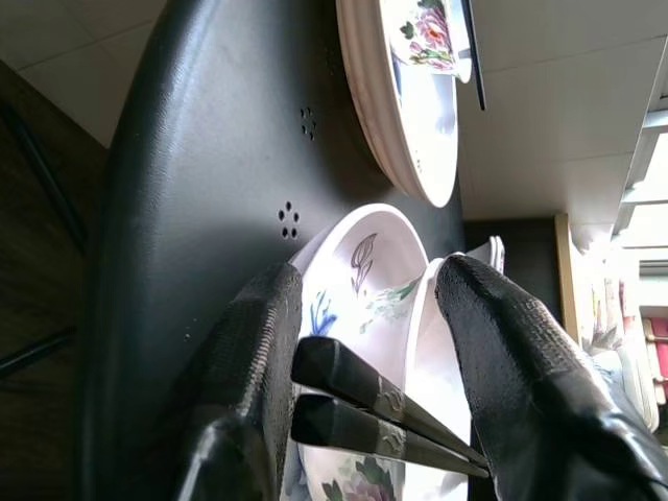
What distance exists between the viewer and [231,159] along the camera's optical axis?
0.131m

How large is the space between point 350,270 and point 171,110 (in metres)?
0.103

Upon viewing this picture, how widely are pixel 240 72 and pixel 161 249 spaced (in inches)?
2.60

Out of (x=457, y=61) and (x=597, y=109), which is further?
(x=597, y=109)

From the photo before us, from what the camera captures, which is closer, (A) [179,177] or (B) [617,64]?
(A) [179,177]

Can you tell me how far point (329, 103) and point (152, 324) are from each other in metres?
0.131

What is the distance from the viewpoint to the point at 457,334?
95mm

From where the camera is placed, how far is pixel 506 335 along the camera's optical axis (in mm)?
67

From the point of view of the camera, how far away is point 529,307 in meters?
0.071

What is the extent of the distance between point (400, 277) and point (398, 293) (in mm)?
46

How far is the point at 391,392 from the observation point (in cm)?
11.1

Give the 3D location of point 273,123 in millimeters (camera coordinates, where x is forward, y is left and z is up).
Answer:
(155, 23, 44)

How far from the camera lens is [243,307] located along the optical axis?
8.7cm

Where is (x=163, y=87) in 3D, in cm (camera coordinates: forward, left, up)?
(10.9, 4.5, 4.1)

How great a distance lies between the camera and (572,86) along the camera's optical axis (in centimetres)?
52.6

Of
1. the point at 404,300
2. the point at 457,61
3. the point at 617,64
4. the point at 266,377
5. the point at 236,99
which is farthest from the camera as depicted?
the point at 617,64

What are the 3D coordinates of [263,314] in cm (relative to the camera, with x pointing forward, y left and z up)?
(8.1, 1.4, -1.3)

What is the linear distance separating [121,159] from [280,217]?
65 mm

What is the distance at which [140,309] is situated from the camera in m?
0.099

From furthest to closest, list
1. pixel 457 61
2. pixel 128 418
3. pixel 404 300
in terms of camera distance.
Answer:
pixel 457 61 > pixel 404 300 > pixel 128 418

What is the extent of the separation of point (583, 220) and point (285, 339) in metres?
0.883

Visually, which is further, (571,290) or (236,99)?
(571,290)

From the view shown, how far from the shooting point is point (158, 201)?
4.17 inches
